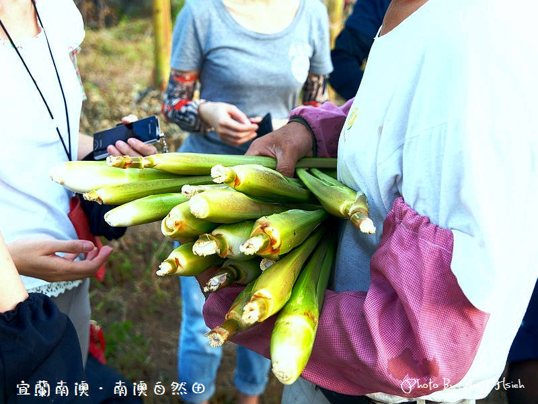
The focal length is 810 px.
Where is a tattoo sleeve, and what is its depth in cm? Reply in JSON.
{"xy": [182, 103], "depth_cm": 157.6}
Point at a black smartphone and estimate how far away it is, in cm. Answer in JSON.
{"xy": [126, 132], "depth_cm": 129.8}
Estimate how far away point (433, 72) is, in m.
0.882
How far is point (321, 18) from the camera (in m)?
1.662
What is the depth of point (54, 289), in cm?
124.7
